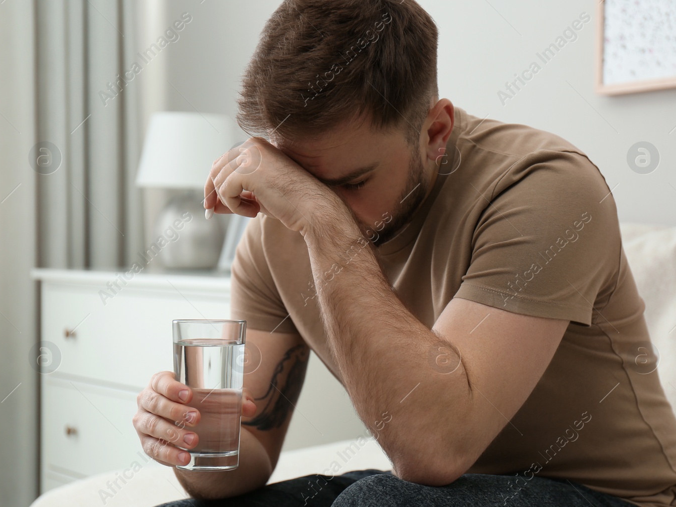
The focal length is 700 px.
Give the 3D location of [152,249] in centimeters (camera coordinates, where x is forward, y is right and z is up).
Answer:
(252, -67, 1)

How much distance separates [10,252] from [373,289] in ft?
5.78

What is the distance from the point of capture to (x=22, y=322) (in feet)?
7.30

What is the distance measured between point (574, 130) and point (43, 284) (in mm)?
1637

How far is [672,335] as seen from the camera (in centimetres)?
115

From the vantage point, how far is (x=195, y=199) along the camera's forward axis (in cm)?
223

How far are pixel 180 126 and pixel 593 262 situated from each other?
5.12 feet

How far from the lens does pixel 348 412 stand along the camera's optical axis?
5.38 ft

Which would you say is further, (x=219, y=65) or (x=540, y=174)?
(x=219, y=65)

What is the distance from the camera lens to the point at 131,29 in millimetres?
2557

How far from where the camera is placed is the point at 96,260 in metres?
2.47

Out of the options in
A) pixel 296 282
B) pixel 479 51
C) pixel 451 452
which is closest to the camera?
pixel 451 452

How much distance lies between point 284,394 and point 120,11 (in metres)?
1.94

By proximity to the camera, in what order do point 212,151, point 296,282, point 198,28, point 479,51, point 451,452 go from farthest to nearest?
point 198,28, point 212,151, point 479,51, point 296,282, point 451,452

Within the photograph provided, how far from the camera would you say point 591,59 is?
5.00ft

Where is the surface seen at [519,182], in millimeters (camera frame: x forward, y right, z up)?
(846, 220, 87)

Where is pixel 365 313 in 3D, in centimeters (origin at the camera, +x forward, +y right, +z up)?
(78, 3, -7)

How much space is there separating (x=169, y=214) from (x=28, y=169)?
18.9 inches

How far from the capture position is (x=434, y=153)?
955 millimetres

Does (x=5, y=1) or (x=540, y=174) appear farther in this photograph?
(x=5, y=1)

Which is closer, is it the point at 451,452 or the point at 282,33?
the point at 451,452

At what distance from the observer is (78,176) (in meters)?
2.38

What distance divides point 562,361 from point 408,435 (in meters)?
0.27
